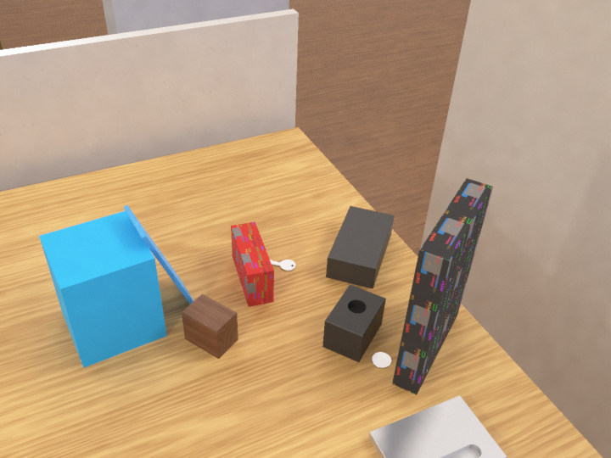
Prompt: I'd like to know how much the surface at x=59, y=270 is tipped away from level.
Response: About 0 degrees.

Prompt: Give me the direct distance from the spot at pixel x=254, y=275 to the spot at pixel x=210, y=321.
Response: About 84 mm.

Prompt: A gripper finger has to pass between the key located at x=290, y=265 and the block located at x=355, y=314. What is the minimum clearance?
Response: About 99 mm.

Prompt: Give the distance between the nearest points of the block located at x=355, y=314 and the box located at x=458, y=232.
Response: About 45 mm.

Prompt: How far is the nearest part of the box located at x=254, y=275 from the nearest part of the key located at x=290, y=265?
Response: About 9 mm.

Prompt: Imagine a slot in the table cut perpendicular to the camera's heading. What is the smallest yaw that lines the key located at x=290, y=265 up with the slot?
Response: About 23 degrees.

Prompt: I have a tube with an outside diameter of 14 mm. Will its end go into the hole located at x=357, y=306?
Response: Yes.

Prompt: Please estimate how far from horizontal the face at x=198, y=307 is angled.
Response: About 0 degrees.

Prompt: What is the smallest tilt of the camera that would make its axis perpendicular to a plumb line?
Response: About 39 degrees.

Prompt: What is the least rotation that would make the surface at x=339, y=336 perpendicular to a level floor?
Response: About 0 degrees.

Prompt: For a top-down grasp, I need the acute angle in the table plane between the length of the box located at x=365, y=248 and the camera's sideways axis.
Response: About 72 degrees.

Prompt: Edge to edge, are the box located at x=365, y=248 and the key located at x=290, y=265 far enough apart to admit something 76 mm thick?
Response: No.

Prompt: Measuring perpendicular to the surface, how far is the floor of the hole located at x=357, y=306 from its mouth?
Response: About 12 mm.

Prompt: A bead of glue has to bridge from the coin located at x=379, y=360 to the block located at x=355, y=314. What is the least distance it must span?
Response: About 10 mm.

